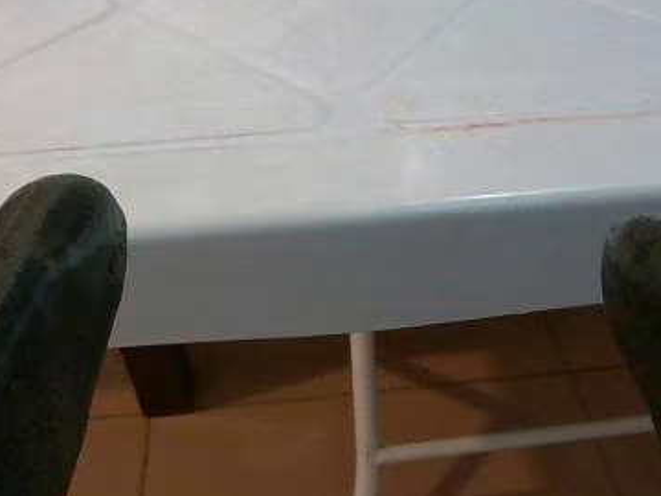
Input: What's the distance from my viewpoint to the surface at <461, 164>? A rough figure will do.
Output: 18 centimetres
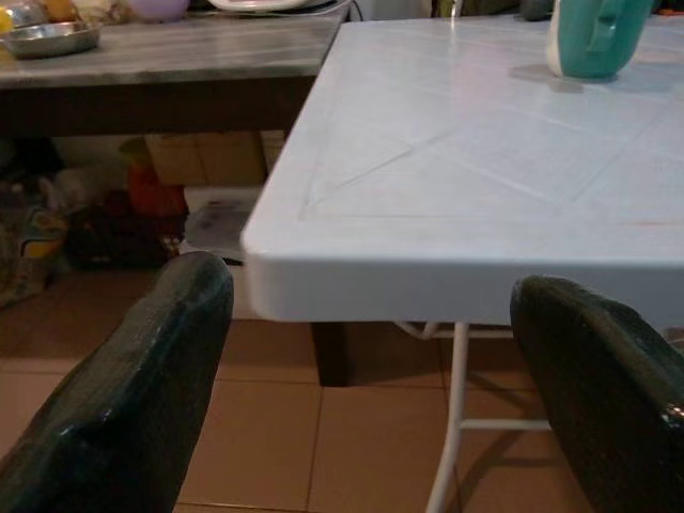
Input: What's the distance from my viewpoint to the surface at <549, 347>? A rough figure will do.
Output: 9 centimetres
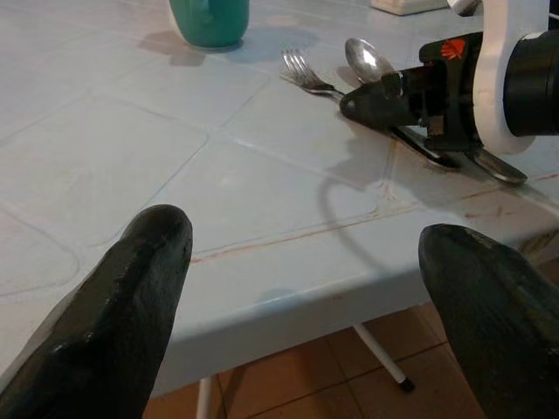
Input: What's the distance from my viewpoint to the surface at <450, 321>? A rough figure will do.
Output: 8 centimetres
